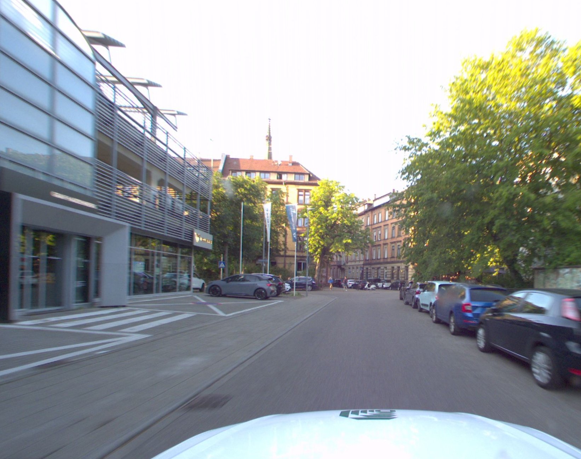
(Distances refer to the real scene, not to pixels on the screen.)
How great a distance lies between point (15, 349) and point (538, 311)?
9.32m

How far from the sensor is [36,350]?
723 cm

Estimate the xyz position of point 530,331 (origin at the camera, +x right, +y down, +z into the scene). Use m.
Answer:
(3.82, 1.57, 4.65)

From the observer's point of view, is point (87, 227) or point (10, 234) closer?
point (10, 234)

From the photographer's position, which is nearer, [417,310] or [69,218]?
[69,218]

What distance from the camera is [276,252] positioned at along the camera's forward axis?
148ft

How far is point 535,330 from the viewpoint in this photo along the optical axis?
453 centimetres

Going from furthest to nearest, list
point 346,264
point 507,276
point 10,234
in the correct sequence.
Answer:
point 346,264 → point 507,276 → point 10,234

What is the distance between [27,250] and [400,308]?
14.8 meters

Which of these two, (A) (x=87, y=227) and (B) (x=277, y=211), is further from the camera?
(B) (x=277, y=211)

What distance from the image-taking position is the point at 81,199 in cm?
1334

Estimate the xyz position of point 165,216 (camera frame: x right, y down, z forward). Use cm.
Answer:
(-622, -54, 2006)

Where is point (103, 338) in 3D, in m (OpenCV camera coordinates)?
(-4.03, 2.44, 8.44)

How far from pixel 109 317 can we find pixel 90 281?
2.62 meters

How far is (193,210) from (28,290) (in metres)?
17.0

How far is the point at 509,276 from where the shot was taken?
18.3 m

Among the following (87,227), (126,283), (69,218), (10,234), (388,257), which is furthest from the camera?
(388,257)

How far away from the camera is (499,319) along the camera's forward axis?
19.1 ft

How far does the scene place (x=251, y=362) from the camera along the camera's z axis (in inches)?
259

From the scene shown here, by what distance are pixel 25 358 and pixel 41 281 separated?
801 cm

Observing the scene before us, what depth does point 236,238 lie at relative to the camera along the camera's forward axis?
3037cm

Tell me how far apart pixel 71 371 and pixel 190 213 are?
2082 cm

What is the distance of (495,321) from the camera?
236 inches
